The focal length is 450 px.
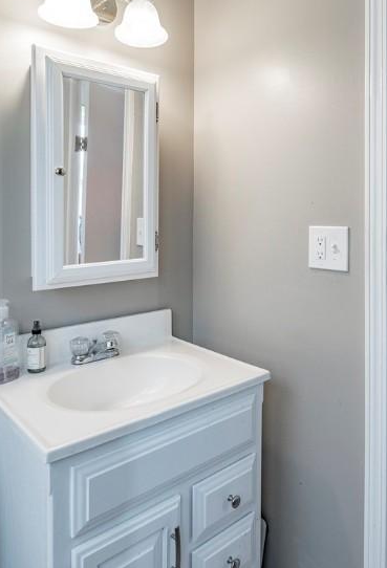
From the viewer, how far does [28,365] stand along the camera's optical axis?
1303 mm

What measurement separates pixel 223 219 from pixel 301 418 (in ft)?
2.35

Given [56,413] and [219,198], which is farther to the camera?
[219,198]

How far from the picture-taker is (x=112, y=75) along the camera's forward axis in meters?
1.37

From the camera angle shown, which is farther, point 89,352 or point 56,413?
point 89,352

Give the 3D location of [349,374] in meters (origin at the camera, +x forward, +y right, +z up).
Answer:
(1.24, 0.44, -0.25)

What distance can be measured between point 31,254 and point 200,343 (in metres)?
0.74

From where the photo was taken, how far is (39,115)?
4.12 feet

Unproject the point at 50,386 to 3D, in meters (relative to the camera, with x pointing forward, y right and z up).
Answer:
(1.23, -0.38, -0.27)

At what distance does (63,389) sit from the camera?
4.17ft

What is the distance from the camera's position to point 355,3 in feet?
3.75

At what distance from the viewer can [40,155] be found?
4.17ft

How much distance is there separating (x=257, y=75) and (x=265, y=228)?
19.5 inches

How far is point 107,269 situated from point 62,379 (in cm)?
36

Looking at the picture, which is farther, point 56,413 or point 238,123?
point 238,123

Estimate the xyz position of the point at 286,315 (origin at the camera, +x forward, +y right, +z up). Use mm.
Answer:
(1404, 294, -100)

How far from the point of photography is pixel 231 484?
123cm

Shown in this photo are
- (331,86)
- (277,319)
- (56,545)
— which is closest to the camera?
(56,545)

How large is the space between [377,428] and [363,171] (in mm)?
674

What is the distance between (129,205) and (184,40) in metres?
0.68

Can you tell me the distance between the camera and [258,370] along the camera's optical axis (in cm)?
130

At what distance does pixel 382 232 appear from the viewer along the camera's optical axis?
1.11 metres

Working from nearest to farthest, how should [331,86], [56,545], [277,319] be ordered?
[56,545]
[331,86]
[277,319]
